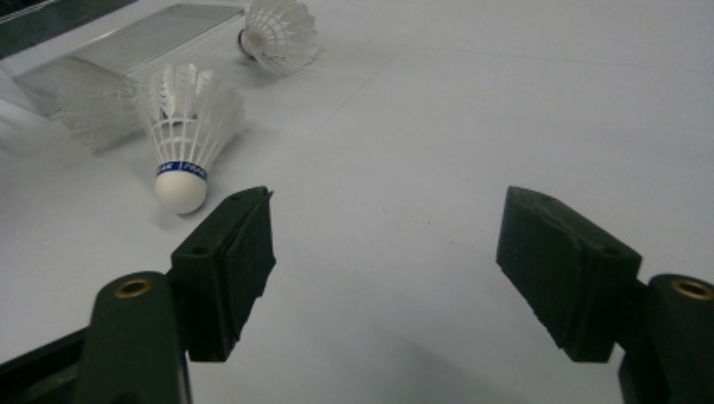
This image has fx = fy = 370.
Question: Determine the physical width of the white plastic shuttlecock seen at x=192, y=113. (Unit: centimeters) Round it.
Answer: About 5 centimeters

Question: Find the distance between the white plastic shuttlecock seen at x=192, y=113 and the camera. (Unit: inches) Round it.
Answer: About 8 inches

